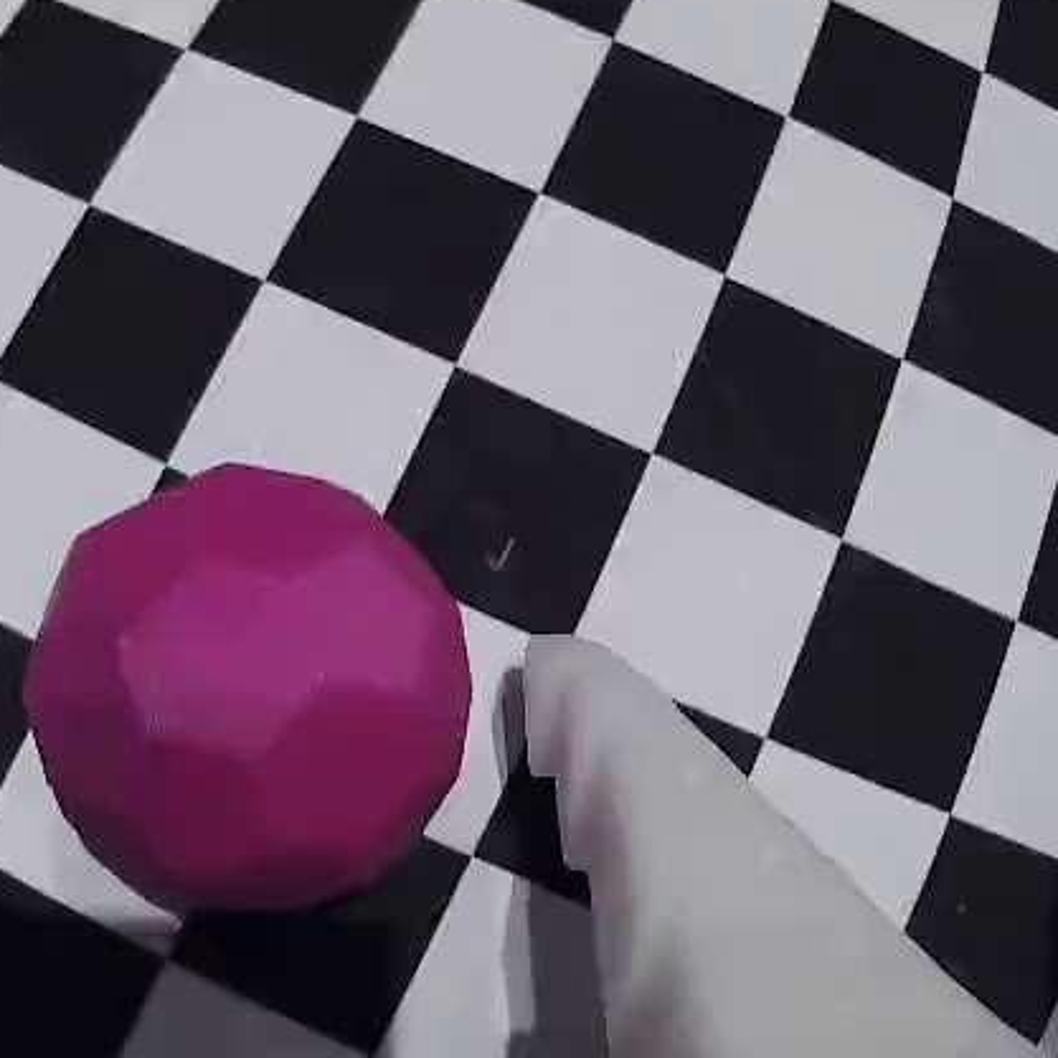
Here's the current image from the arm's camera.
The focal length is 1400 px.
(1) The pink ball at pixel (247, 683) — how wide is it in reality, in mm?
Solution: About 32 mm.
